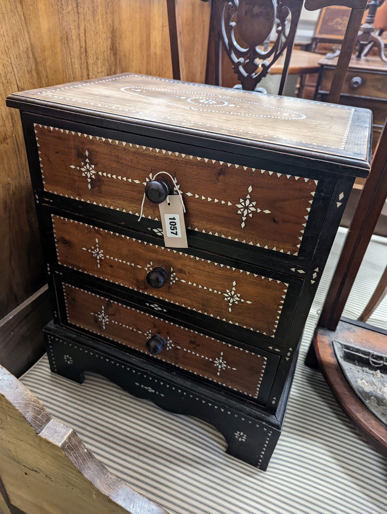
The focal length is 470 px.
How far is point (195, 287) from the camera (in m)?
0.671
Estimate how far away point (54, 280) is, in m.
0.798
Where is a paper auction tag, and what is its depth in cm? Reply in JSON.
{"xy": [173, 222], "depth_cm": 62.4}
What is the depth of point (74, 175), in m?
0.667
